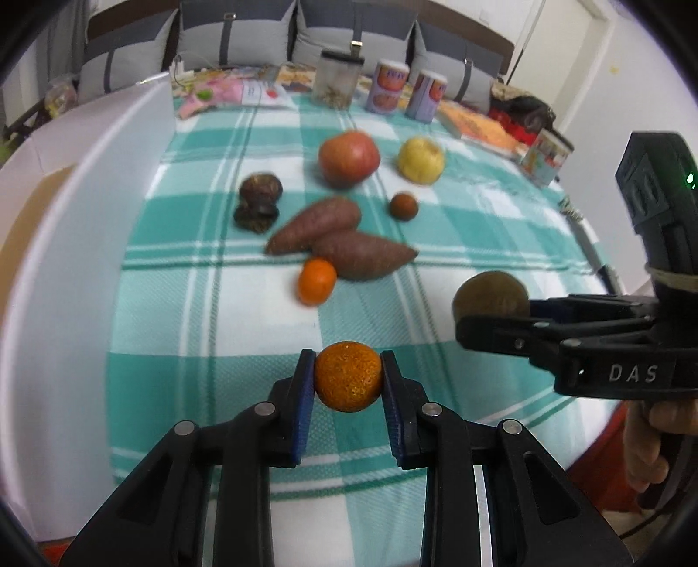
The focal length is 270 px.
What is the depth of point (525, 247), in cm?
31.8
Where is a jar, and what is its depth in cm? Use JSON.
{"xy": [337, 83], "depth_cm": 39.7}
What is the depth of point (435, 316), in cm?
22.1
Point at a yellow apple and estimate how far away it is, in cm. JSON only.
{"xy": [421, 159], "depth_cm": 30.1}
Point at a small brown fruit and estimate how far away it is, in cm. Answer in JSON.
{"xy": [404, 205], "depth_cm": 26.4}
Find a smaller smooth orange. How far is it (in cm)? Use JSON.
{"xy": [317, 281], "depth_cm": 18.5}
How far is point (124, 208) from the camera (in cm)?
18.1
